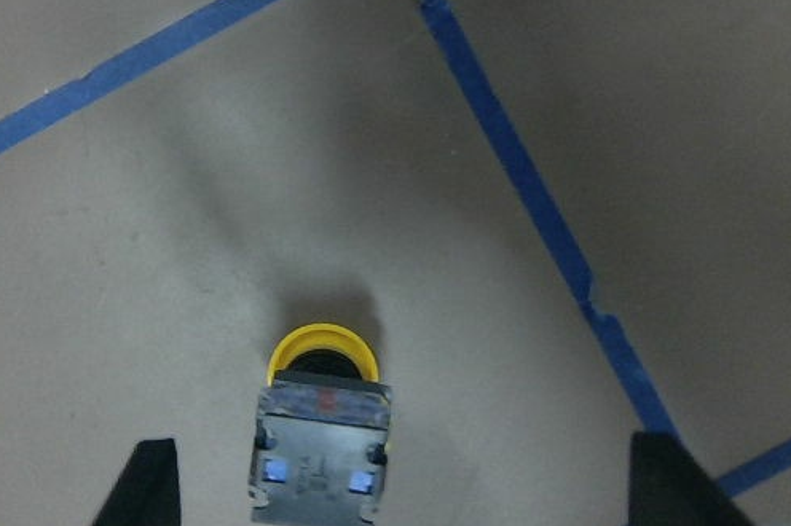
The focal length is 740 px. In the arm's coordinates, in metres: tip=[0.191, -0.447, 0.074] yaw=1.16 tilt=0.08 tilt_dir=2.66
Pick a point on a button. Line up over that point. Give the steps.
Button: at (319, 439)
Going straight down, the gripper lands at: (387, 395)
Gap right in the image: about -0.017 m
Gap up in the image: about -0.008 m
Image right, in the arm's axes = (cos(yaw), sin(yaw)) = (cos(1.16), sin(1.16)) = (0.399, 0.917)
Image up, in the arm's axes = (-sin(yaw), cos(yaw)) = (-0.917, 0.399)
Move = gap right * image right + gap up * image up = -0.017 * (0.399, 0.917) + (-0.008) * (-0.917, 0.399) = (0.001, -0.019) m
Target = tip + move = (0.191, -0.447) + (0.001, -0.019) = (0.192, -0.466) m
Length of the move = sqrt(0.001^2 + (-0.019)^2) = 0.019 m
Lined up to begin with (within 0.02 m)? 0.019 < 0.02, so yes
